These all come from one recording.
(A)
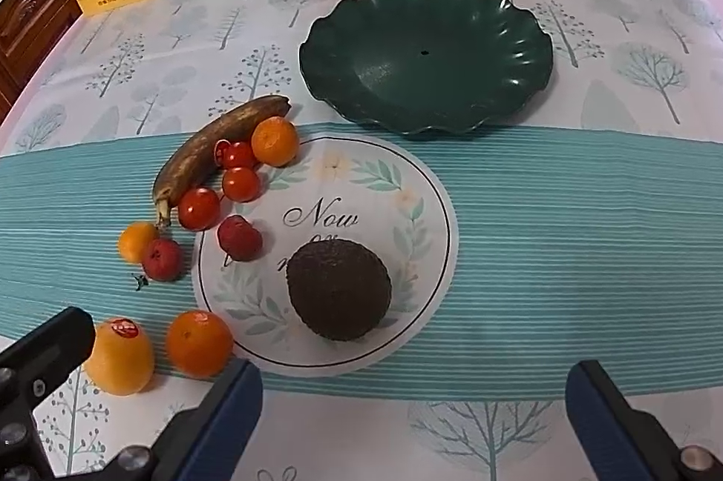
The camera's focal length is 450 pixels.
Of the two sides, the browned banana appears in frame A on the left.
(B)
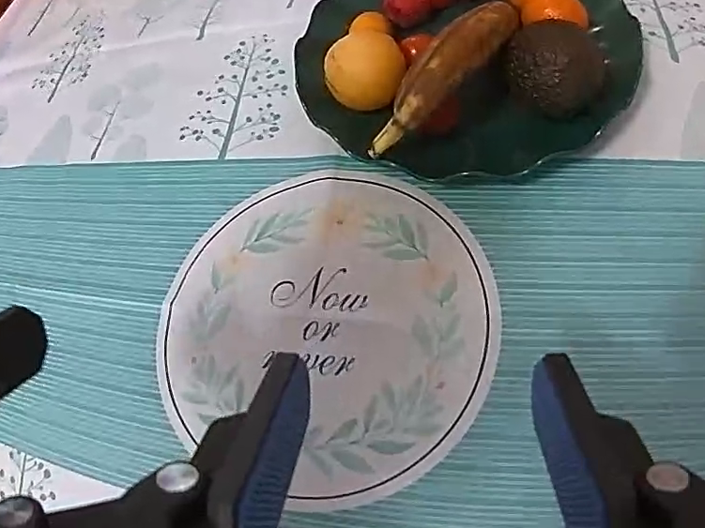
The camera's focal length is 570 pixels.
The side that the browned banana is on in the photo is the right.
